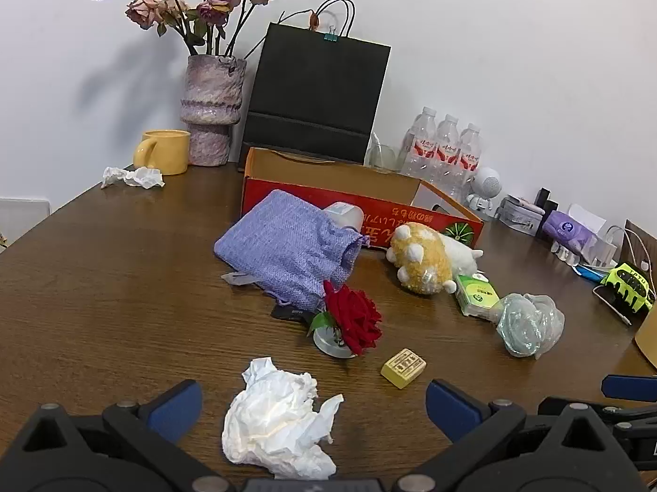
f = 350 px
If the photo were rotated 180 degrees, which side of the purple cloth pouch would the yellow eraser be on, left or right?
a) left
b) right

a

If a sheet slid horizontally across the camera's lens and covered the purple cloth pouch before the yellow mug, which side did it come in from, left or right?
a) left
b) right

b

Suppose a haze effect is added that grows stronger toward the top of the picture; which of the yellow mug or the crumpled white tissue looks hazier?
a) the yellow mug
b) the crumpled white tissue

a

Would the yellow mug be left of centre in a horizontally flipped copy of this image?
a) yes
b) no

b

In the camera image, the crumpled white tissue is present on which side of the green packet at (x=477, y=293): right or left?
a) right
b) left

b

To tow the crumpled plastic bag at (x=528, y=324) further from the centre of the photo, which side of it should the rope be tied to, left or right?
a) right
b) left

a

